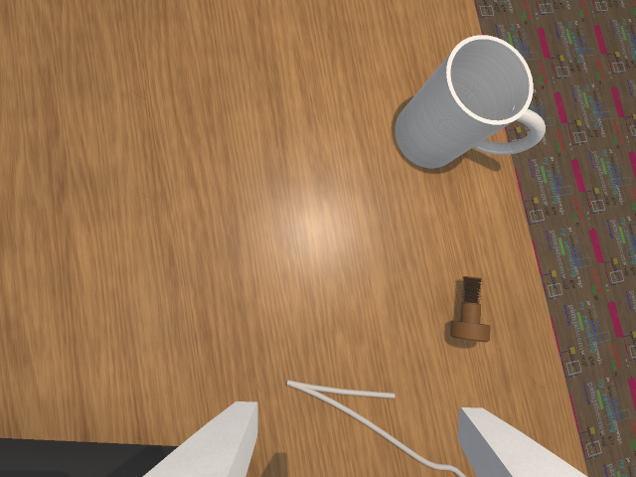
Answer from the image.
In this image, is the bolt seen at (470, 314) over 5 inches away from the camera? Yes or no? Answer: Yes.
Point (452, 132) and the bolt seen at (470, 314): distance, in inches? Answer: About 5.7 inches.
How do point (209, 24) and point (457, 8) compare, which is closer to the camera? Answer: Point (209, 24).
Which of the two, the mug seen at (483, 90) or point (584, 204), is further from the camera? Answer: Point (584, 204).
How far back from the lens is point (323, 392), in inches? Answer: About 11.3 inches.
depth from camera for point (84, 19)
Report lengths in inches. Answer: About 11.6 inches.
